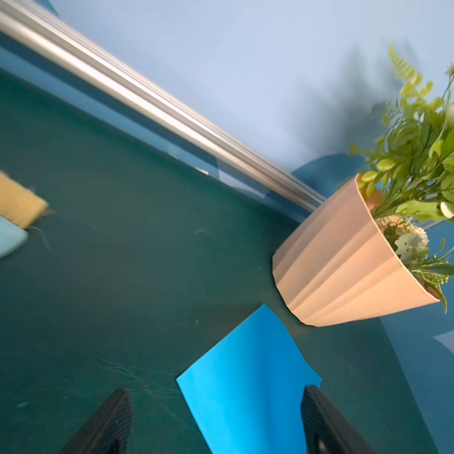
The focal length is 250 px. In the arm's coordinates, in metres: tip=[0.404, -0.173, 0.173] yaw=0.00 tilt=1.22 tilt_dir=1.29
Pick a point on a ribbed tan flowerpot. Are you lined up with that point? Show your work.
Ribbed tan flowerpot: at (341, 276)
Spot straight below the gripper: (92, 417)
Gap right in the image ≈ 0.240 m
Gap up in the image ≈ 0.147 m
Image right, in the arm's axes = (cos(yaw), sin(yaw)) = (cos(0.00), sin(0.00)) = (1.000, 0.000)
Image up, in the arm's axes = (-sin(yaw), cos(yaw)) = (0.000, 1.000)
Move = gap right × image right + gap up × image up = 0.240 × (1.000, 0.000) + 0.147 × (0.000, 1.000) = (0.240, 0.147) m
New position = tip + move = (0.404, -0.173) + (0.240, 0.147) = (0.644, -0.026) m
Length of the move = √(0.240² + 0.147²) = 0.281 m
Lined up (within 0.02 m)? 0.281 ≥ 0.02, so no
